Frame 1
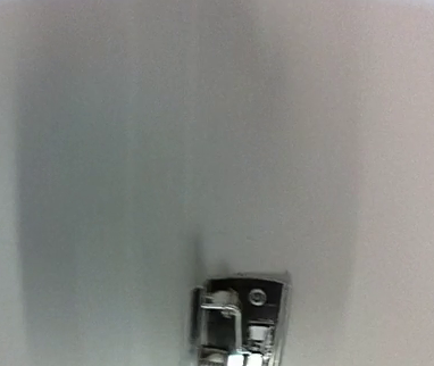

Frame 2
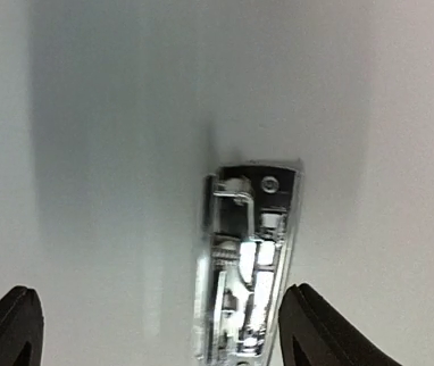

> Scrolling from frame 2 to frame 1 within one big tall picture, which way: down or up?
up
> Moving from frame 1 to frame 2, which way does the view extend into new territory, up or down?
down
